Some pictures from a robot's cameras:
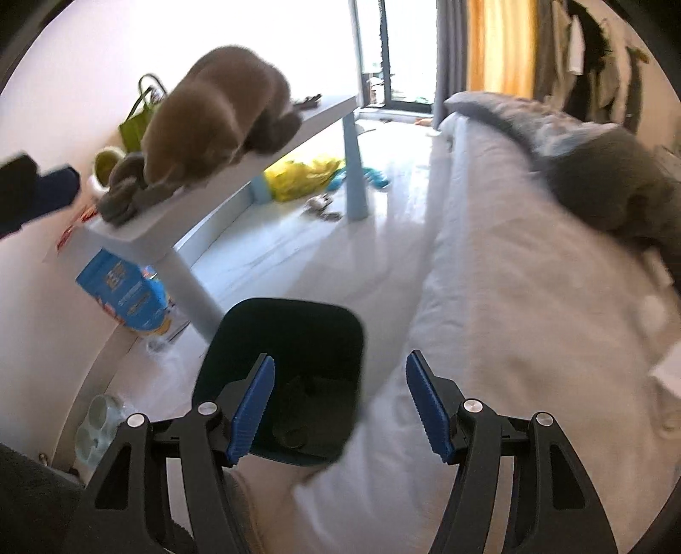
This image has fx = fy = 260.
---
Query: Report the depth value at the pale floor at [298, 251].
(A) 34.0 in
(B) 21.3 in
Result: (A) 34.0 in
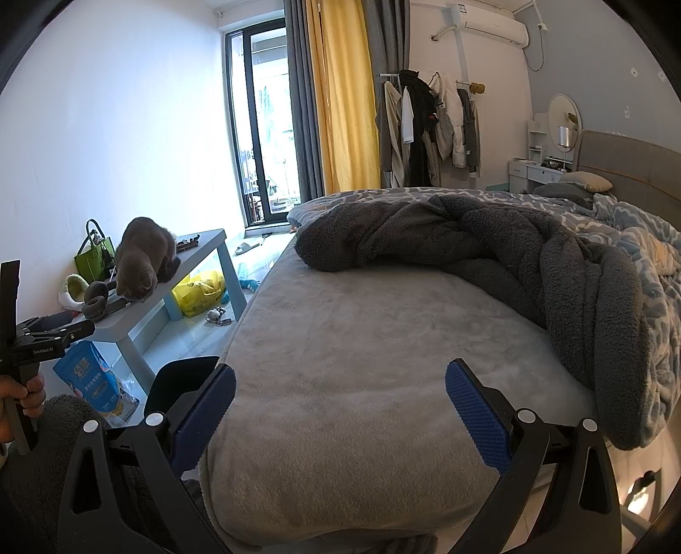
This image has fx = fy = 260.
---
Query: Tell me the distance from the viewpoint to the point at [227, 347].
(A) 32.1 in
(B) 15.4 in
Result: (B) 15.4 in
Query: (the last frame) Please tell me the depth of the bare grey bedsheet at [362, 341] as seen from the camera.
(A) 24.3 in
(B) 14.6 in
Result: (B) 14.6 in
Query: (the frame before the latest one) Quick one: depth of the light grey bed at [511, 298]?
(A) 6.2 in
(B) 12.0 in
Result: (A) 6.2 in
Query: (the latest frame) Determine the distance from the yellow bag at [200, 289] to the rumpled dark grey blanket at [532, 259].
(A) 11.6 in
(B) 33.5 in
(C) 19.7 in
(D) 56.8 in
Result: (D) 56.8 in
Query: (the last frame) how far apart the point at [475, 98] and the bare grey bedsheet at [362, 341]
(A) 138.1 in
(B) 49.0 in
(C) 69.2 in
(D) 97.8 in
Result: (D) 97.8 in
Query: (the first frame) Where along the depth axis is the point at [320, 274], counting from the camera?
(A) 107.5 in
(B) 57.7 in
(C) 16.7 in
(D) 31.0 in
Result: (D) 31.0 in
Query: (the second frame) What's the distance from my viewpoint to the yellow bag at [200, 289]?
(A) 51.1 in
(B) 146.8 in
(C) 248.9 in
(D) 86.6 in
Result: (A) 51.1 in
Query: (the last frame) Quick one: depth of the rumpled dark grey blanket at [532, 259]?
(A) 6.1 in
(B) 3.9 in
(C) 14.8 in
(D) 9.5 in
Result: (C) 14.8 in
